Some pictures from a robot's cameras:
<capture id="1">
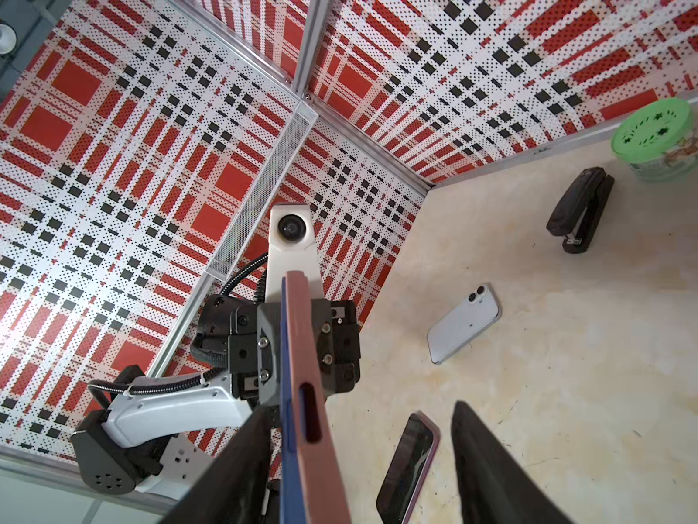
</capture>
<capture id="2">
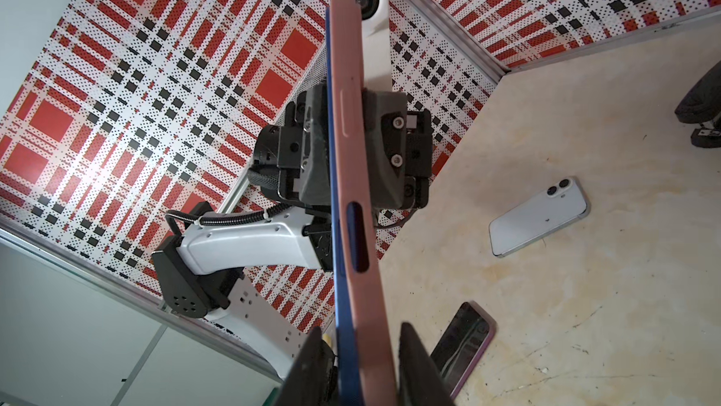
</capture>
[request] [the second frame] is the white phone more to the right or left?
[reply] right
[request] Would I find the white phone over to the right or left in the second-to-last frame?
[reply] right
